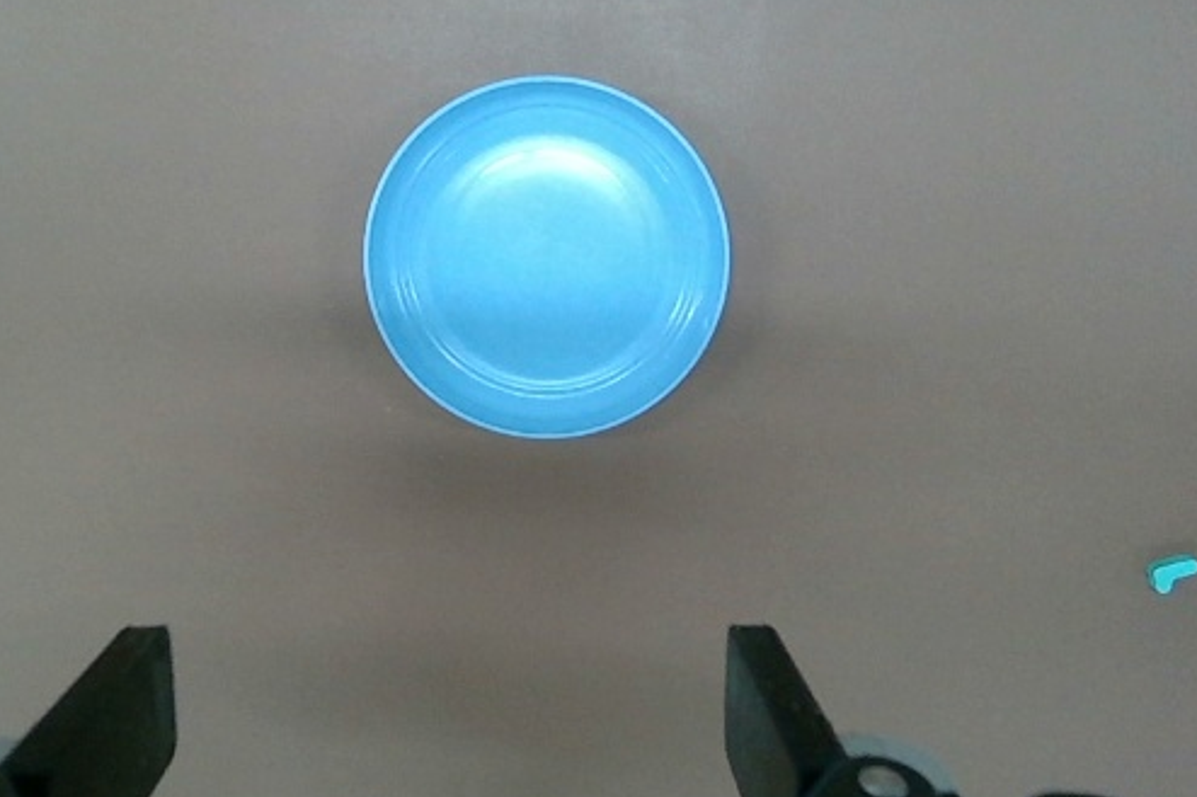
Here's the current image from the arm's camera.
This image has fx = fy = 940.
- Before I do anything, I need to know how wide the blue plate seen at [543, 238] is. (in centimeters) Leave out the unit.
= 19.7
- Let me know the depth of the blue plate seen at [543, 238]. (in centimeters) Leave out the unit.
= 52.7
